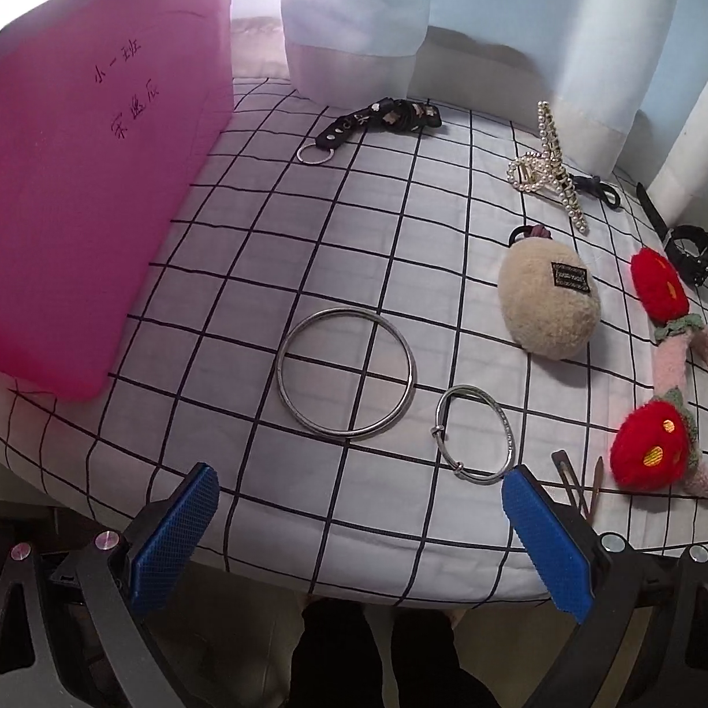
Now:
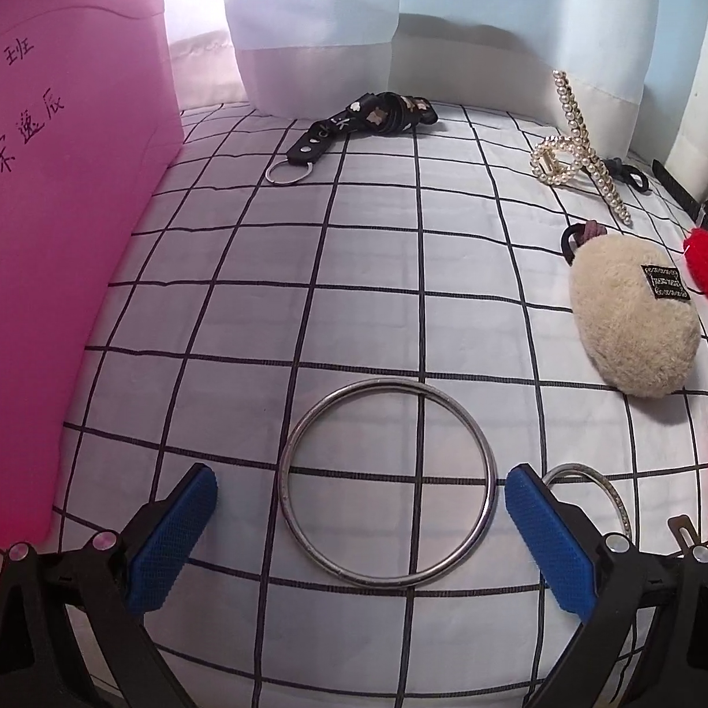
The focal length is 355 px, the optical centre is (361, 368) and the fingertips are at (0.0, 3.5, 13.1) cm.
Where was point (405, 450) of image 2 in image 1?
[358, 353]
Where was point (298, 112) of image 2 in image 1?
[330, 101]
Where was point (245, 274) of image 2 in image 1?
[273, 228]
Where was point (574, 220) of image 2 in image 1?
[530, 222]
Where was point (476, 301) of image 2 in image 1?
[428, 269]
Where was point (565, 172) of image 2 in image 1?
[536, 183]
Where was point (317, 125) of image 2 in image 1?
[342, 118]
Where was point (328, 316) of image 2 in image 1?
[325, 264]
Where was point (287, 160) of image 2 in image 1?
[315, 144]
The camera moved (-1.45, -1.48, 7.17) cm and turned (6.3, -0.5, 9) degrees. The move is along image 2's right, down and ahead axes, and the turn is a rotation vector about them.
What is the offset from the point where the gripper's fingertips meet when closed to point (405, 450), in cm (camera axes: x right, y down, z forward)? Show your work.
Same point in image 1: (358, 353)
Lens distortion: small
Without the rotation = (358, 353) rotated by (-6.3, 0.5, -9) degrees = (362, 392)
Disparity in y = 392 - 450 = -58 px
Pixels from centre = 392 - 368 = 24 px
Depth = (focal length × move down - pixels from centre × move ahead) / disparity = (355 × (-1.48) - 24 × 7.17) / (-58) = (-525.4 - 172.08) / (-58) = -697.48 / (-58) = 12.0 cm
Right of the camera = (x - centre x) × depth / focal length = (405 - 361) × 12.0 / 355 = 1.5 cm
Down from the camera = (y - centre y) × depth / focal length = (450 - 368) × 12.0 / 355 = 2.8 cm
From the fingertips = (right, down, depth) - fingertips = (1.5, 2.8, 12.0) - (0.0, 3.5, 13.1) = (1.5, -0.7, -1.1) cm
Between the fingers? yes
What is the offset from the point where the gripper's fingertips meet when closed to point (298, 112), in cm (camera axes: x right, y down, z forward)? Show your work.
Same point in image 1: (330, 101)
Lens distortion: too large to triangulate
Depth ≈ 22.5 cm
Right of the camera ≈ -5.0 cm
Down from the camera ≈ -20.4 cm
From the fingertips = (right, down, depth) - fingertips = (-5.0, -20.4, 22.5) - (0.0, 3.5, 13.1) = (-5.0, -23.9, 9.4) cm
Between the fingers? no
